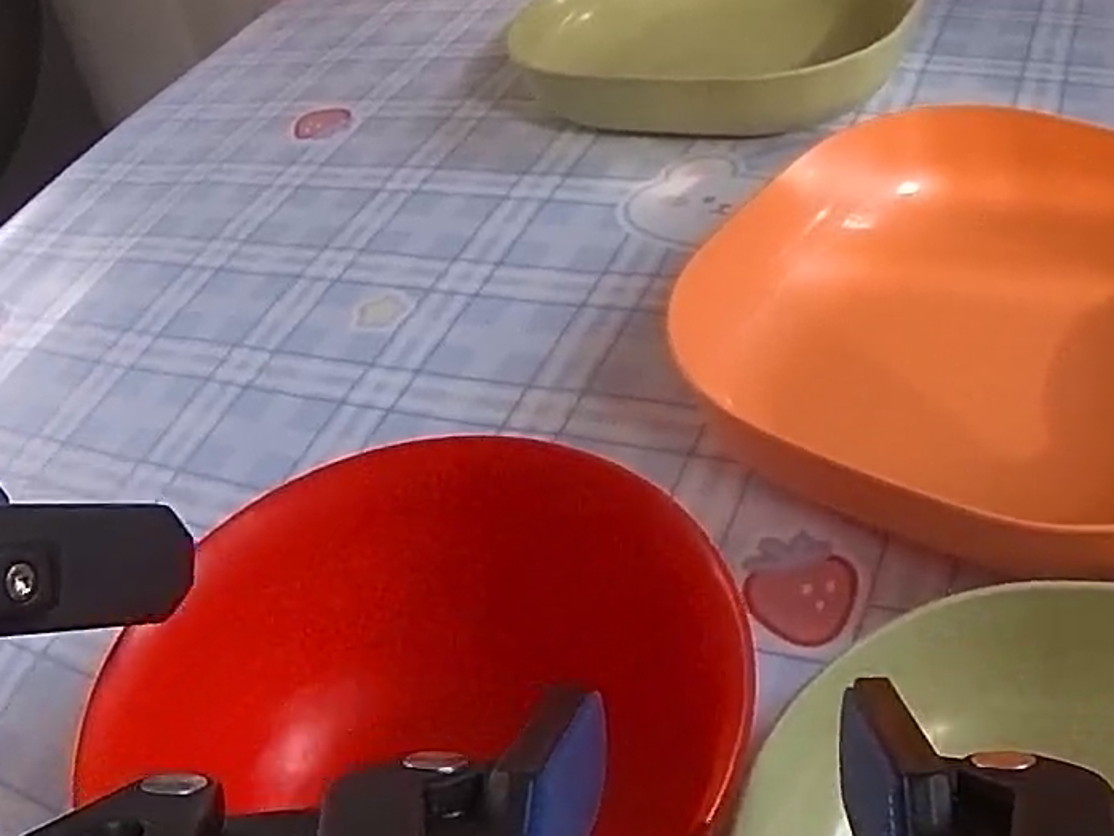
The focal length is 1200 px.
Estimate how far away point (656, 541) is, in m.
0.203
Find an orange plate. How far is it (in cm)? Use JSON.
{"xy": [1001, 338], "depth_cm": 30.2}
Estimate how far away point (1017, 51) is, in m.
0.427
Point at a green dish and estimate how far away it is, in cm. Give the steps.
Pixel: (708, 27)
Endpoints: (509, 29), (910, 29)
Apparent size = 910 - 509 = 401 px
Physical size ≈ 14.9 cm
Distance = focal length × physical size / apparent size = 1200 × 14.9 / 401 = 44.6 cm
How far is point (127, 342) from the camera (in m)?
0.360
